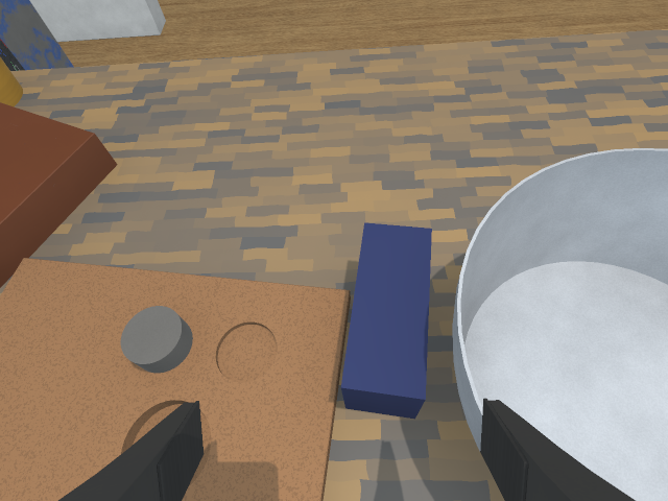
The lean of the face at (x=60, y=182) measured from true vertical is 0 degrees.
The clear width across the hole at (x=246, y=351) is 31 millimeters.
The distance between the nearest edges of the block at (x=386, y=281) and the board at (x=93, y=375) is 5 millimeters.
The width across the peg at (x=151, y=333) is 29 millimeters.
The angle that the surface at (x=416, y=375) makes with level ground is 0 degrees.
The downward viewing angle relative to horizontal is 58 degrees.
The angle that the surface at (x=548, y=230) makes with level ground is 77 degrees.
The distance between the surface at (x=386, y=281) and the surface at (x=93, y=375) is 152 millimeters.
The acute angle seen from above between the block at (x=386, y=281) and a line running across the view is 81 degrees.
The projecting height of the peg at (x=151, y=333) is 15 millimeters.
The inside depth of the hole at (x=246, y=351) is 3 millimeters.
